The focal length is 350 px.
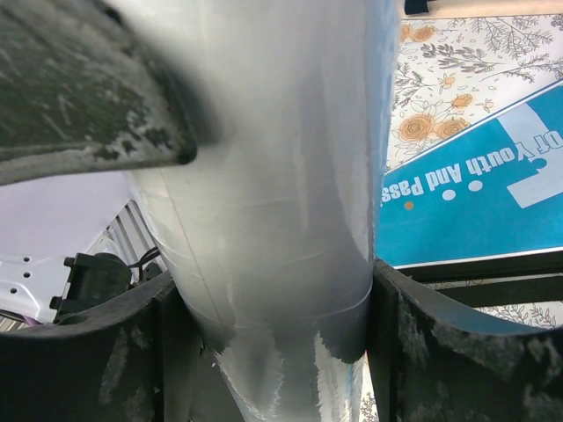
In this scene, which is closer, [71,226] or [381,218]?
[381,218]

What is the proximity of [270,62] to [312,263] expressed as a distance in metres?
0.043

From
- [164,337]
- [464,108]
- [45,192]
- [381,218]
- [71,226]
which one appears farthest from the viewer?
[71,226]

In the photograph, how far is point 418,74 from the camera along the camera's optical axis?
0.438 meters

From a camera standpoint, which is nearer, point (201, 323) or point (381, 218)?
point (201, 323)

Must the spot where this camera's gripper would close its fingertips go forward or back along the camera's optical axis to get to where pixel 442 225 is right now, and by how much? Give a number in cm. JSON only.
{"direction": "forward", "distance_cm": 16.9}

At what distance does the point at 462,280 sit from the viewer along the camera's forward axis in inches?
11.63

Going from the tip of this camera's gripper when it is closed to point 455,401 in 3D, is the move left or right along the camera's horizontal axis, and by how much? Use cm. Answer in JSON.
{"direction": "right", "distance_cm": 3.4}

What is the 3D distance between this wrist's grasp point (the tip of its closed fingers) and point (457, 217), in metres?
0.231

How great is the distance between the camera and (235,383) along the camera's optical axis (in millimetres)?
117

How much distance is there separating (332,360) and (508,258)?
9.31 inches

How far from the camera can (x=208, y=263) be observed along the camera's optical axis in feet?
0.242

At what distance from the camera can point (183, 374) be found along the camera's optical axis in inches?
4.26

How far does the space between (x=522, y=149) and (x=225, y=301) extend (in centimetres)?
33.6

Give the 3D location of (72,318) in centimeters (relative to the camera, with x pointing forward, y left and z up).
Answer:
(7.8, 4.9, -2.4)

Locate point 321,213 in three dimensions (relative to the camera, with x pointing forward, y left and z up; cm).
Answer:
(6.9, -0.7, 0.0)

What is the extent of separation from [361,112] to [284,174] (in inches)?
0.70

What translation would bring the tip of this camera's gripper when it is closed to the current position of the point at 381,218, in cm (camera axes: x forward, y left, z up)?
(20.6, -10.1, 1.6)

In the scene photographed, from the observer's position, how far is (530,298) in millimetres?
269

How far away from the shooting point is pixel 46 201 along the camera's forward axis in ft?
2.056

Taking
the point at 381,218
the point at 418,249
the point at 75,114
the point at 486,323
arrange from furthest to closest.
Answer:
the point at 381,218
the point at 418,249
the point at 486,323
the point at 75,114

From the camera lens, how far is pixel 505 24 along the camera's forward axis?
1.310 ft

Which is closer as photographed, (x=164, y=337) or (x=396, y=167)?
(x=164, y=337)

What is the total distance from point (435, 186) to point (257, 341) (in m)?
0.300

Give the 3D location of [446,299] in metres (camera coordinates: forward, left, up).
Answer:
(0.092, -0.043, -0.023)

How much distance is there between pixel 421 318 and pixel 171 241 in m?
0.058

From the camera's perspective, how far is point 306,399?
0.378ft
